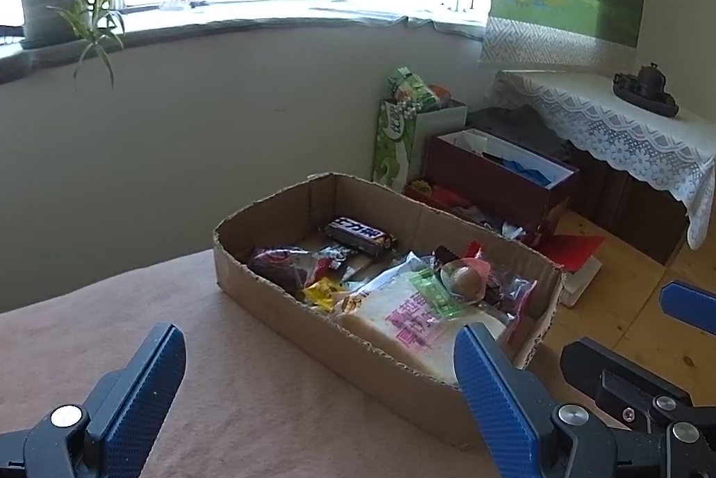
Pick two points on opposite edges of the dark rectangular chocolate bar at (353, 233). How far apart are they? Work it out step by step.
Physical span ≈ 6.7 cm
Opposite edges: (328, 223), (390, 249)
Span in pixels = sqrt((390 - 328)^2 + (249 - 223)^2) = 67 px
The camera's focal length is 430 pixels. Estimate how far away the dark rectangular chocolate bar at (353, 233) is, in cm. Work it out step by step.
Distance from the camera = focal length * physical span / span in pixels = 430 * 6.7 / 67 = 43.0 cm
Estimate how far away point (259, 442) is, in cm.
24.7
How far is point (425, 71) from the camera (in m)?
1.007
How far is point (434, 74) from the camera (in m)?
1.025
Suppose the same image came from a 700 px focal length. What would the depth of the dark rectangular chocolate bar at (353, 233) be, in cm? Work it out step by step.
Distance from the camera = focal length * physical span / span in pixels = 700 * 6.7 / 67 = 70.0 cm
